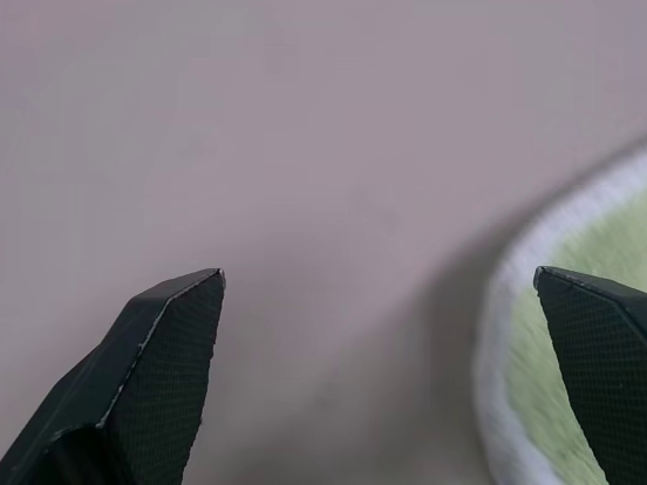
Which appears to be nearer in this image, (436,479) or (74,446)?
(74,446)

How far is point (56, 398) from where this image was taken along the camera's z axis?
2.43 inches

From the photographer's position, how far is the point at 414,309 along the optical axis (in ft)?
0.489

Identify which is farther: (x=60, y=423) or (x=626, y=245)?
(x=626, y=245)

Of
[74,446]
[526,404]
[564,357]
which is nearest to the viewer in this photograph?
[74,446]

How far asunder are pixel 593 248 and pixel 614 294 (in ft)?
0.284

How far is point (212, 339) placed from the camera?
0.321 ft

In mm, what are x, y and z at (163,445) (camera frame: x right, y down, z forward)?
(-24, 31, 70)

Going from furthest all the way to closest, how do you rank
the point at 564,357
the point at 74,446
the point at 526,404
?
the point at 526,404
the point at 564,357
the point at 74,446

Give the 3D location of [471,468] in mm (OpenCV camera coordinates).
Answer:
(39, 60, 120)

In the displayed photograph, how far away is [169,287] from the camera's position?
0.087m

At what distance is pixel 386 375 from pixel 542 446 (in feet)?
0.149

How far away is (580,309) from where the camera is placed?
0.083 m

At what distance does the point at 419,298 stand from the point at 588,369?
72 mm

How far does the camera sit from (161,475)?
0.069 m

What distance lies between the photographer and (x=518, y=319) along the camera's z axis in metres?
0.140

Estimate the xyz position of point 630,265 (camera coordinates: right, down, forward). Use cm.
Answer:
(10.0, 0.7, 14.7)

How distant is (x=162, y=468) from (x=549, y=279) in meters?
0.081

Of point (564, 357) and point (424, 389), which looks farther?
point (424, 389)

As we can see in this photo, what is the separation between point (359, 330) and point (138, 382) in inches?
3.57

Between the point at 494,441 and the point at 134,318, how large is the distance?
10.0cm

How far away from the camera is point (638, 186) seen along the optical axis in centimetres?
16.3

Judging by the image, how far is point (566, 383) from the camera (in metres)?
0.089
